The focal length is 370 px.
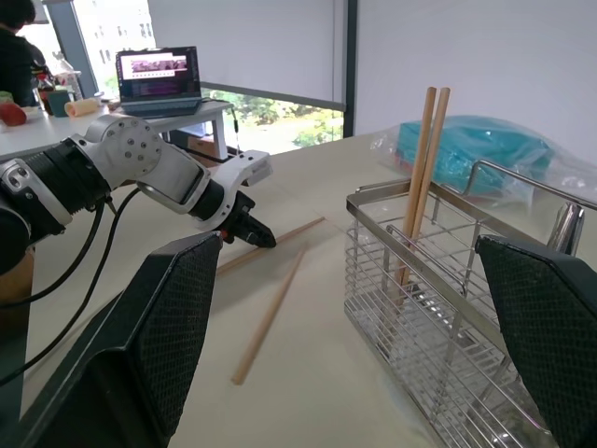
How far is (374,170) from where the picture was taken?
2.368 ft

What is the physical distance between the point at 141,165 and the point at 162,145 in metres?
0.031

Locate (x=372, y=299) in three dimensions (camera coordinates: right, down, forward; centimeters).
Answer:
(7.3, 7.0, 34.4)

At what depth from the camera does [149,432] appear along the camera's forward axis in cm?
6.4

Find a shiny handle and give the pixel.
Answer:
(566,230)

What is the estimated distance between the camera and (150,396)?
0.203 feet

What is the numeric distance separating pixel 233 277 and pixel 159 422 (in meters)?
0.377

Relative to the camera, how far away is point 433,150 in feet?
1.002

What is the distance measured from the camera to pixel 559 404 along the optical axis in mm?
68

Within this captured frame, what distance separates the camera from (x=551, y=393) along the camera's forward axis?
7.0cm

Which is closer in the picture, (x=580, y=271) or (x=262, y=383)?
(x=580, y=271)

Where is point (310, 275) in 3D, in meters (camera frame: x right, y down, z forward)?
(0.019, 0.062, 0.439)

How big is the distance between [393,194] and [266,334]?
0.180 m

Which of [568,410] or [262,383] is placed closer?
[568,410]

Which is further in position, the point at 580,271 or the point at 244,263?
the point at 244,263

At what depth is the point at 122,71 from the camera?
53.14 inches

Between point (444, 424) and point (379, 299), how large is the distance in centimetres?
10.4

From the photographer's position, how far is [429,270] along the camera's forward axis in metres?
0.225
